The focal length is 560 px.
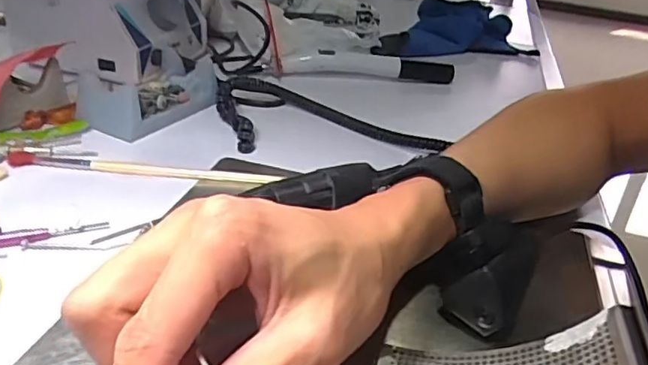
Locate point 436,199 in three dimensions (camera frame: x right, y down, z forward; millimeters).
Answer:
(57, 8, 277)

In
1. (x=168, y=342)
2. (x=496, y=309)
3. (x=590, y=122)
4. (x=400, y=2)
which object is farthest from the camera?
(x=400, y=2)

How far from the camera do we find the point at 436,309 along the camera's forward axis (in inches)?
11.79

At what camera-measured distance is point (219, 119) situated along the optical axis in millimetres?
471

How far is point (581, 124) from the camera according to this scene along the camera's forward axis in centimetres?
35.0

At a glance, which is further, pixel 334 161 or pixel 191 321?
pixel 334 161

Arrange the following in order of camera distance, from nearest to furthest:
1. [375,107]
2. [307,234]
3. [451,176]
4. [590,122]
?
[307,234], [451,176], [590,122], [375,107]

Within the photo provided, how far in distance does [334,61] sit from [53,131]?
274mm

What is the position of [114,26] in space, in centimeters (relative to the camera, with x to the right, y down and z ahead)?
(-18.0, -13.5, 48.9)

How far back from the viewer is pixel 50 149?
410mm

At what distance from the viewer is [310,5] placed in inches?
30.96

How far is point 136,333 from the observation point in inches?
7.32

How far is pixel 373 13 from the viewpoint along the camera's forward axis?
72.6 cm

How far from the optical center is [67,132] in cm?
43.9

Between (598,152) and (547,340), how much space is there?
0.542 feet

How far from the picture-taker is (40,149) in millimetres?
407

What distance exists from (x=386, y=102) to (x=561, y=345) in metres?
0.37

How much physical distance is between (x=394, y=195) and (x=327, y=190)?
0.248 ft

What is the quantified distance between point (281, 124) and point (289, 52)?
102mm

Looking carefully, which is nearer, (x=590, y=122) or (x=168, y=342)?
(x=168, y=342)

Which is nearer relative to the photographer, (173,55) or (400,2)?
(173,55)

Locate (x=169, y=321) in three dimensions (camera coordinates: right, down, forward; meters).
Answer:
(-0.049, 0.044, 0.186)

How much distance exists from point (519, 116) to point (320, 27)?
0.34 m
